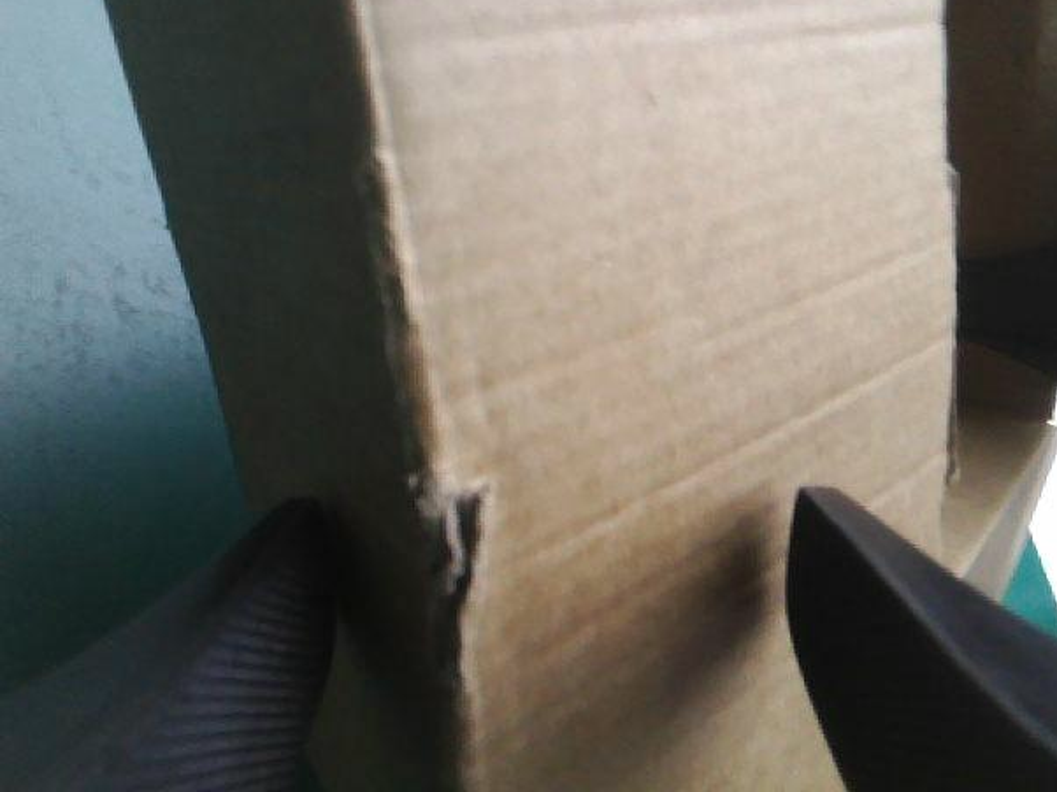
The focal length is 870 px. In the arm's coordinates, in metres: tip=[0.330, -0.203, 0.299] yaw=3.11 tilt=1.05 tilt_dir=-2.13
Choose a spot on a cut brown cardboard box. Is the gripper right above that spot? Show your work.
Cut brown cardboard box: at (568, 243)
Where the gripper would land: (566, 555)
Gap right in the image ≈ -0.024 m
Gap up in the image ≈ 0.027 m
Image right, in the arm's axes = (cos(yaw), sin(yaw)) = (cos(3.11), sin(3.11)) = (-1.000, 0.032)
Image up, in the arm's axes = (-sin(yaw), cos(yaw)) = (-0.032, -1.000)
Move = gap right · image right + gap up · image up = -0.024 · (-1.000, 0.032) + 0.027 · (-0.032, -1.000) = (0.023, -0.028) m
New position = tip + move = (0.330, -0.203) + (0.023, -0.028) = (0.353, -0.231) m
Length of the move = √(0.023² + (-0.028)²) = 0.036 m
Lined up (within 0.02 m)? 0.036 ≥ 0.02, so no
